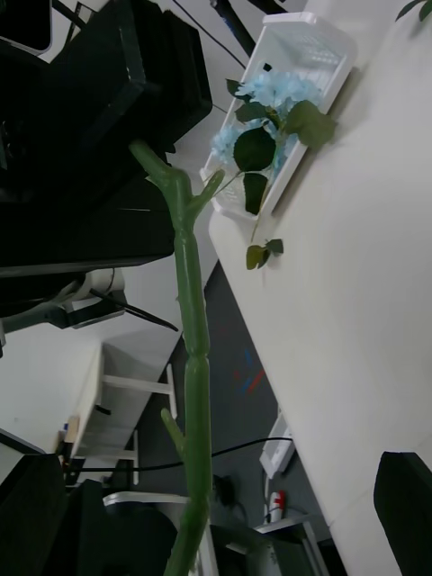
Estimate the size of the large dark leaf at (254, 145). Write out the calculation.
Actual span ≈ 8.1 cm
Endpoints: (254, 129), (254, 170)
Span in the image = 170 − 129 = 41 px
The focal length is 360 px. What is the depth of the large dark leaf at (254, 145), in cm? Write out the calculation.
Depth = focal length × actual span ÷ span in the image = 360 × 8.1 ÷ 41 = 71.1 cm
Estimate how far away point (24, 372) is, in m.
3.162
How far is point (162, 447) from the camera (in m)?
3.201
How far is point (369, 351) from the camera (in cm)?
44.8
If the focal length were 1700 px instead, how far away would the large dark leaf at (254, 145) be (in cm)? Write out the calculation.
Depth = focal length × actual span ÷ span in the image = 1700 × 8.1 ÷ 41 = 335.9 cm
